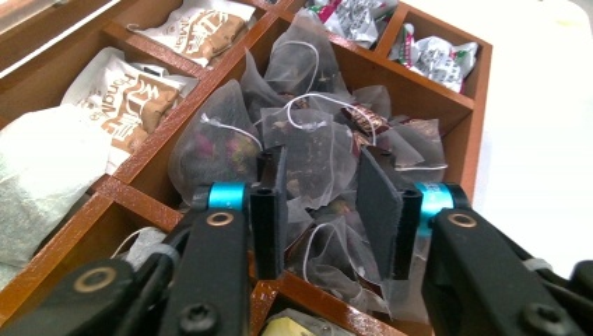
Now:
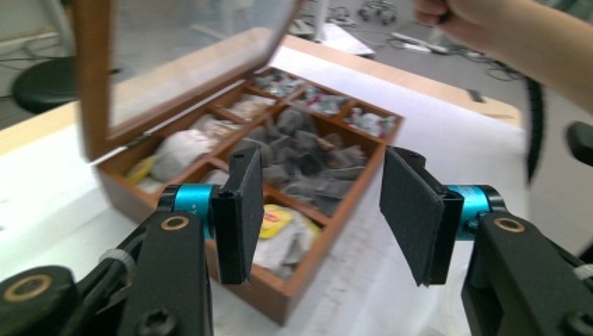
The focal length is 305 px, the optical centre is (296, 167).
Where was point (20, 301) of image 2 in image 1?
on the gripper
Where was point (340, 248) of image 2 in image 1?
hidden
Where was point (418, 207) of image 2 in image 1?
on the gripper
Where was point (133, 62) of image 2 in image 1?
out of view
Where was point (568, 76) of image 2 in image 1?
out of view
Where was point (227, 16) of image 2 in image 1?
out of view
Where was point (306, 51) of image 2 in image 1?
out of view
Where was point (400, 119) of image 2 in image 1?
[484, 50]
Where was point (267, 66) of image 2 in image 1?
out of view
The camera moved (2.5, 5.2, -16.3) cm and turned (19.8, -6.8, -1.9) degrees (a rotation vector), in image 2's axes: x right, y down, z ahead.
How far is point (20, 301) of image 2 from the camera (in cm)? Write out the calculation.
Match in image 1: it moves with the camera, so can't triangulate
Estimated depth ≈ 5.1 cm
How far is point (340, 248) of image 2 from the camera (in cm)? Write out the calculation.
Match in image 1: hidden, so can't triangulate
Estimated depth ≈ 27.7 cm
